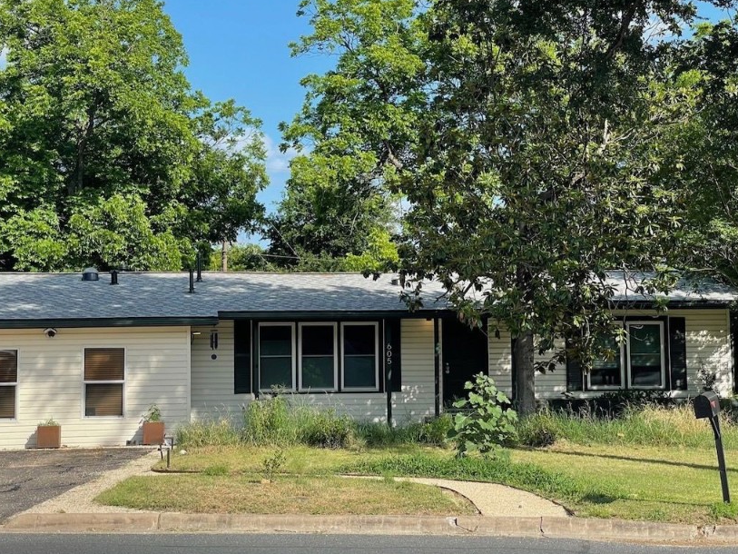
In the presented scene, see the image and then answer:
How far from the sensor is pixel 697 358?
69.4ft

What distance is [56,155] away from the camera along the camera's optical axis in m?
28.7

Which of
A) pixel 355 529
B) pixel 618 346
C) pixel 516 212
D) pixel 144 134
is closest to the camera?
pixel 355 529

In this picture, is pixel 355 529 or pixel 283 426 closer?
pixel 355 529

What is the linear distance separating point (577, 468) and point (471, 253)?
4.07m

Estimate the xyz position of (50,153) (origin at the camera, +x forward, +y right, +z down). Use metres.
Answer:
(28.55, -10.21, -3.97)

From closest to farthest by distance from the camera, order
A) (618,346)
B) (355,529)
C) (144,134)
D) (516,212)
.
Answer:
(355,529), (516,212), (618,346), (144,134)

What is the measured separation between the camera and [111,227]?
93.1 ft

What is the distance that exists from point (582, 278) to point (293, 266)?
28.9 metres

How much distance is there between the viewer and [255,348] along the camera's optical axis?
1970 cm

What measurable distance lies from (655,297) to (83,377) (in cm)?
1188

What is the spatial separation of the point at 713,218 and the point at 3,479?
44.6 feet

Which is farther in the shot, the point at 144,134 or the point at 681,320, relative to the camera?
the point at 144,134

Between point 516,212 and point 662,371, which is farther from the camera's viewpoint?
point 662,371

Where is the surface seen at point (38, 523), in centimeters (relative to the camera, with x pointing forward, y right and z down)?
(992, -364, 271)

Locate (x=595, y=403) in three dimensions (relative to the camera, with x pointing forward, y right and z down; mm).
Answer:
(20325, 5030, 2805)

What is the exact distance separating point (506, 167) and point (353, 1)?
1717 centimetres

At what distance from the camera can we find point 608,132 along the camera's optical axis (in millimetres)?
18704

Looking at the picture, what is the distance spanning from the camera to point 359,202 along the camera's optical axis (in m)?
30.2

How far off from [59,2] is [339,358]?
18.8 m

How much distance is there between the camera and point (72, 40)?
29.5m

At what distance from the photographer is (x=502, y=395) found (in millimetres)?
13975

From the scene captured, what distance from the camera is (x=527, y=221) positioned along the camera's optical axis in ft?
52.4
